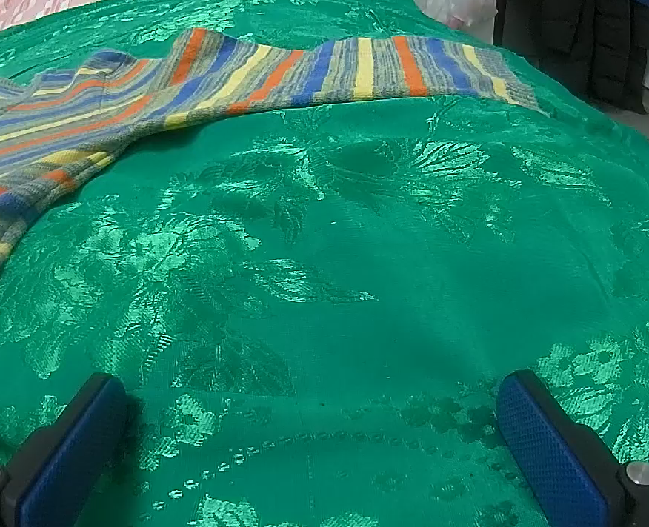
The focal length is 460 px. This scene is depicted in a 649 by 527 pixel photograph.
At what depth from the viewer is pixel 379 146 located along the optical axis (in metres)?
0.190

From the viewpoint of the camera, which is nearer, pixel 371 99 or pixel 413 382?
pixel 413 382

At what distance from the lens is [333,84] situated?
246mm

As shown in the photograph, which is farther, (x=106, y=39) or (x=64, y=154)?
(x=106, y=39)

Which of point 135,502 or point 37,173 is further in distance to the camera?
point 37,173

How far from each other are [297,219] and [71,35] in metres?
0.627

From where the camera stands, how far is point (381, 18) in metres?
0.402

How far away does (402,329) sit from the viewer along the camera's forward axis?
127 mm

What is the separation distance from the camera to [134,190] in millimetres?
196

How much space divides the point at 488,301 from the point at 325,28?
0.337 m

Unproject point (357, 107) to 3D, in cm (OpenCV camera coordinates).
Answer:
(1.7, -7.7, 21.9)

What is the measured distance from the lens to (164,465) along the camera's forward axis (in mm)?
101

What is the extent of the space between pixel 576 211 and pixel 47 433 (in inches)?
6.76

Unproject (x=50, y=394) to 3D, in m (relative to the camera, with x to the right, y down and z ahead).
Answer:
(-0.082, 0.040, 0.117)

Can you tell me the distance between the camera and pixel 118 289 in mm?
148

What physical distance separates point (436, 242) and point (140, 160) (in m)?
0.155

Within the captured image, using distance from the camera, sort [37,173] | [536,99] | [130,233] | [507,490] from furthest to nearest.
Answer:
[536,99]
[37,173]
[130,233]
[507,490]

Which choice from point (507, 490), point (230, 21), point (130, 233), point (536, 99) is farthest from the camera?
point (230, 21)

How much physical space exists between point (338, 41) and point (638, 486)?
0.327 m

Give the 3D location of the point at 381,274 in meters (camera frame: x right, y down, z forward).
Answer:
(0.018, 0.004, 0.143)

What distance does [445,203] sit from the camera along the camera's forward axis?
163 mm

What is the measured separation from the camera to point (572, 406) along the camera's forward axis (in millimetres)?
104

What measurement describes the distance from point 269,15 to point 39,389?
1.378 ft
